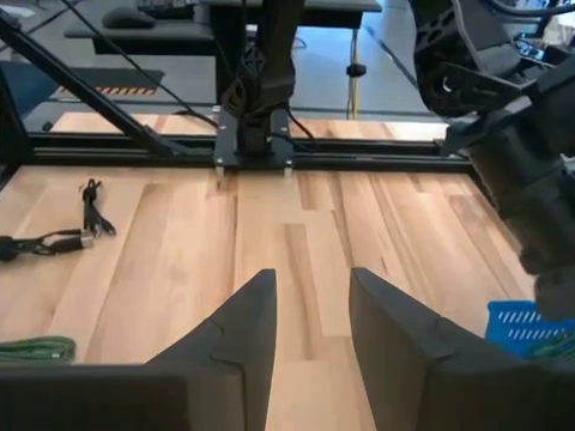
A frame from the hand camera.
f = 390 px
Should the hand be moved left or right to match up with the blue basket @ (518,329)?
I'd say right.
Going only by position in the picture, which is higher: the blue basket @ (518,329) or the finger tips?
The finger tips are higher in the picture.
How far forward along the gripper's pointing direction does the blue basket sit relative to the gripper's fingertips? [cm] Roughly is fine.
23 cm forward.
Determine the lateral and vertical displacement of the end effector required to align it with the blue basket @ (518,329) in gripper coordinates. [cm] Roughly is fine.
The gripper should go 23 cm right and 18 cm down.
